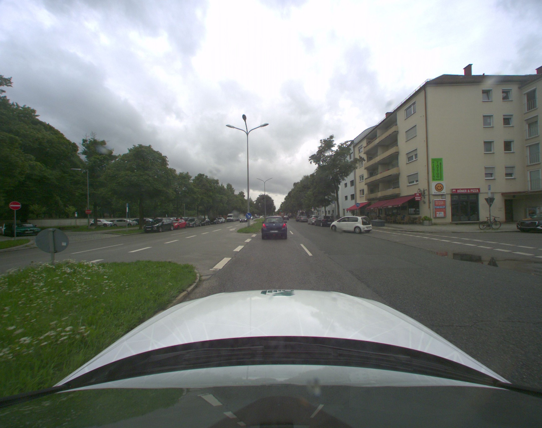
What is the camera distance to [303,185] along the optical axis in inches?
2052

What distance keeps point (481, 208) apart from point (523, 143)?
818cm

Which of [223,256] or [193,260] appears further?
[223,256]

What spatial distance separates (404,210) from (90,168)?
145 ft

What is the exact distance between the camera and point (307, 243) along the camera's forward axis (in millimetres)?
11079

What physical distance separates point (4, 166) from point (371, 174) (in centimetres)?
4076

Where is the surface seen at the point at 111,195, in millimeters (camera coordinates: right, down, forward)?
(-19246, -1971, 23887)

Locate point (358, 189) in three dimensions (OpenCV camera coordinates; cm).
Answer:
(1636, -458, 3978)

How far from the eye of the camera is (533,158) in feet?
68.1

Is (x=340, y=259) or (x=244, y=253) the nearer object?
(x=340, y=259)

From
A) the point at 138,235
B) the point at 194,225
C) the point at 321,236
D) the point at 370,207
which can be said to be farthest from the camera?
the point at 194,225

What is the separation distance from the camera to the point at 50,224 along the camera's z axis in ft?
134

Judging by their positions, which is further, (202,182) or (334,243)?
(202,182)

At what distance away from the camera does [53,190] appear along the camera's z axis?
30.9 metres

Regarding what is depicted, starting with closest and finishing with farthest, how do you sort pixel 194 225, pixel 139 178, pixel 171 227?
pixel 139 178 < pixel 171 227 < pixel 194 225

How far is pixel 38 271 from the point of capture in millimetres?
4539

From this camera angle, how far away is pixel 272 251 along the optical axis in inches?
339

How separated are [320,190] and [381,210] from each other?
9779 millimetres

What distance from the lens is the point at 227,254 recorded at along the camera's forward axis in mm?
8050

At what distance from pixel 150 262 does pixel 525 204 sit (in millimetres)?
33805

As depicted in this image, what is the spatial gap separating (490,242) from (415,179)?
16.0 metres

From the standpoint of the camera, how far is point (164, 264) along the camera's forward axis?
583cm

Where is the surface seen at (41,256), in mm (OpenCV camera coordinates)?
(-10518, 1964, 9159)
